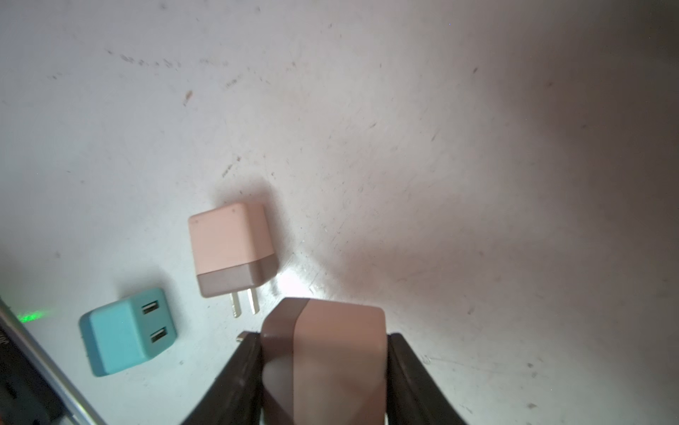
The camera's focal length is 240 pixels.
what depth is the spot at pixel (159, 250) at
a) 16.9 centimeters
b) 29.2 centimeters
a) 16.9 centimeters
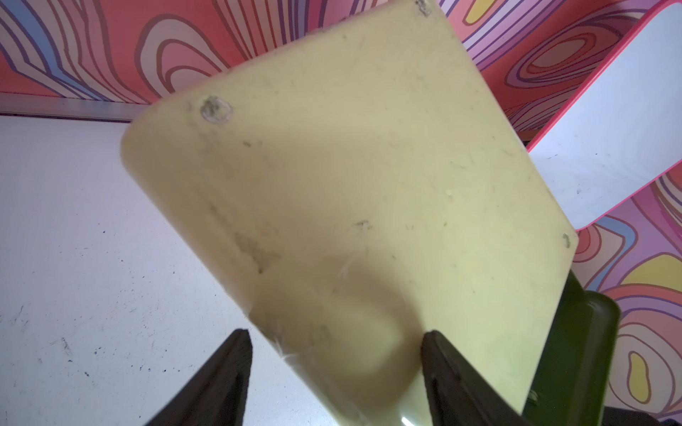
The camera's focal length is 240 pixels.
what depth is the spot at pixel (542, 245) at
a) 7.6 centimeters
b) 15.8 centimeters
b) 15.8 centimeters
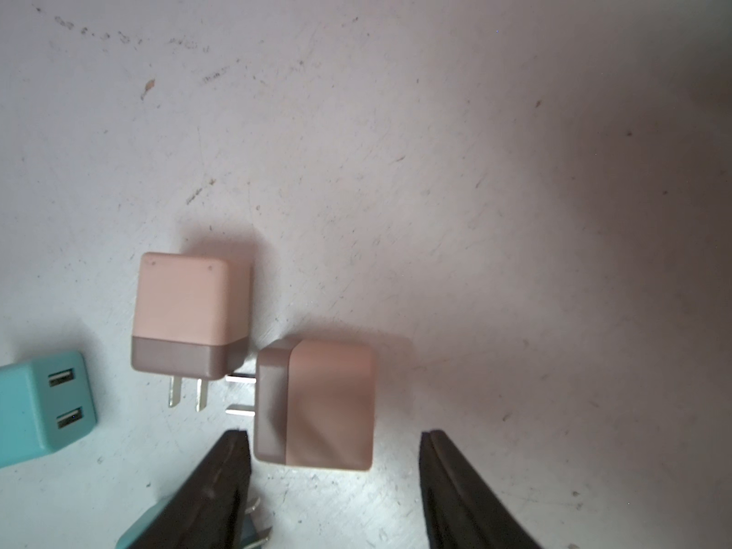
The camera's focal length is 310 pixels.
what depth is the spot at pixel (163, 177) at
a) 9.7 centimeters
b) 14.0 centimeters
b) 14.0 centimeters
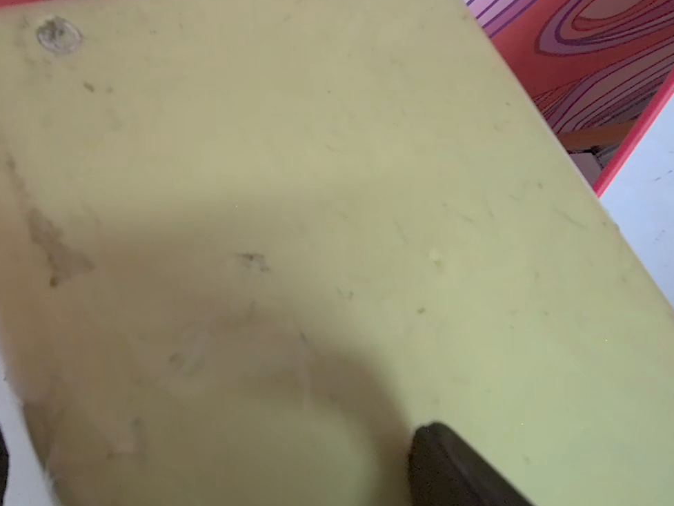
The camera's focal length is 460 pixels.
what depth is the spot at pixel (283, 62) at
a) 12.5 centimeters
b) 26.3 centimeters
a) 12.5 centimeters
